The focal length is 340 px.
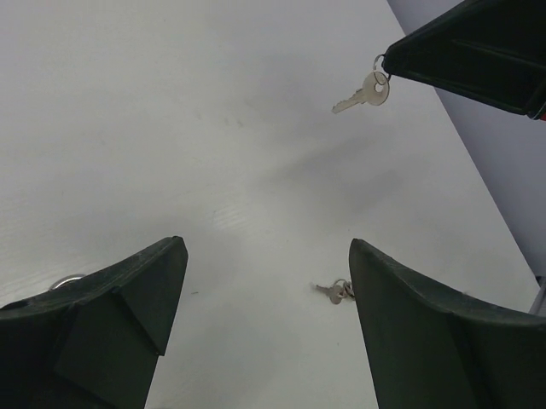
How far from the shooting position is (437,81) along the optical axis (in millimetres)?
190

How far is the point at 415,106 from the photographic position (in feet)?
1.893

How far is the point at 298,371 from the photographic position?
298mm

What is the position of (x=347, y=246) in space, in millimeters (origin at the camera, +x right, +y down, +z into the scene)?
(81, 44, 381)

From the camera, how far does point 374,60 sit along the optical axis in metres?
0.535

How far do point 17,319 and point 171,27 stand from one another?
0.360 meters

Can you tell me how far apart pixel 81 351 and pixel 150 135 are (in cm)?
25.1

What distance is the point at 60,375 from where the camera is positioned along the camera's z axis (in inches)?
2.62

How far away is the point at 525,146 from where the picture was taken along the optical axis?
2.037 feet

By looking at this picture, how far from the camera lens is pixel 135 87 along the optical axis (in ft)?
0.985

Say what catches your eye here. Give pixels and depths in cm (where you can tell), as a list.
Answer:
- shackle [66, 281]
- key [363, 93]: 20.9 cm

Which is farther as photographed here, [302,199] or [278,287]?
[302,199]

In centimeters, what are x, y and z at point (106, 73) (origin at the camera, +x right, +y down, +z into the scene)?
(-14.9, -11.7, 28.9)

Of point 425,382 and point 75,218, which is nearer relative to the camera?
point 425,382

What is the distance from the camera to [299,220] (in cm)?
35.6

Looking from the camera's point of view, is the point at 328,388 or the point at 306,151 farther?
the point at 306,151

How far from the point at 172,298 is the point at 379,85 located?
169 millimetres

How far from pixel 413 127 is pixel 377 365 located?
0.518 metres
